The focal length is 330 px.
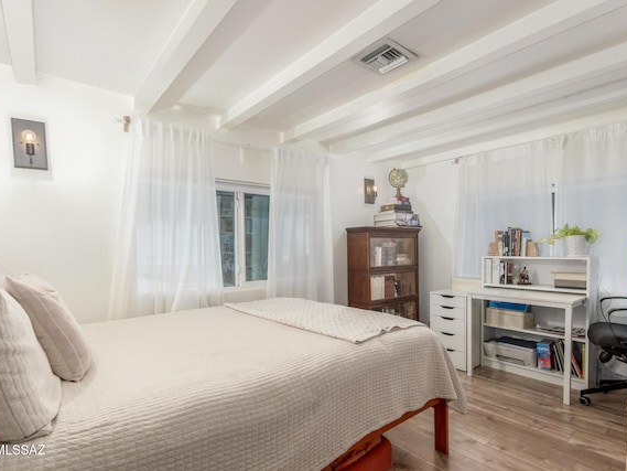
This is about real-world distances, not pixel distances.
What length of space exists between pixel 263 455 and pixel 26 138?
2.42 metres

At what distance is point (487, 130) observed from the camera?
10.2ft

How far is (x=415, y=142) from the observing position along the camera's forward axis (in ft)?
11.9

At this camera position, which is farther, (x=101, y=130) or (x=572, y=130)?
(x=572, y=130)

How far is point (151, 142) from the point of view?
257 cm

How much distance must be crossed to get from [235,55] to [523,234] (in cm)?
306

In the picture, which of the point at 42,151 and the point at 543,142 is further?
the point at 543,142

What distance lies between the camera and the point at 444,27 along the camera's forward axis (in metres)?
1.78

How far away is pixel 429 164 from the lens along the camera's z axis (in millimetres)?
4261

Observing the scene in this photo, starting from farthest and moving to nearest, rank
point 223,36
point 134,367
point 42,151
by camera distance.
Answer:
1. point 42,151
2. point 223,36
3. point 134,367

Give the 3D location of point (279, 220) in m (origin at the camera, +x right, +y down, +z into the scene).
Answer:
(-0.34, -0.15, 3.29)

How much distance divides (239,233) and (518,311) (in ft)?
9.04

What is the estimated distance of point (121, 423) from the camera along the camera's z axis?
0.93m

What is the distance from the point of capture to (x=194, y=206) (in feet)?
9.02

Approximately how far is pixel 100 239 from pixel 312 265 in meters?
1.91

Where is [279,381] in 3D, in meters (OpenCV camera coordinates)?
(-0.13, 0.55, 1.26)

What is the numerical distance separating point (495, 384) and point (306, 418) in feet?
7.89

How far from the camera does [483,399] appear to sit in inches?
104

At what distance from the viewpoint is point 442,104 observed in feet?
9.00

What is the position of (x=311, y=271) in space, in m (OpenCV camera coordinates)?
(-0.03, 0.38, 3.47)

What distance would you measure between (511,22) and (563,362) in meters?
2.76

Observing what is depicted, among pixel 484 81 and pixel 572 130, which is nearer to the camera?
pixel 484 81

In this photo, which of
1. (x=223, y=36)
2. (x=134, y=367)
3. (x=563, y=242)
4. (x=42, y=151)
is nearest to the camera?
(x=134, y=367)
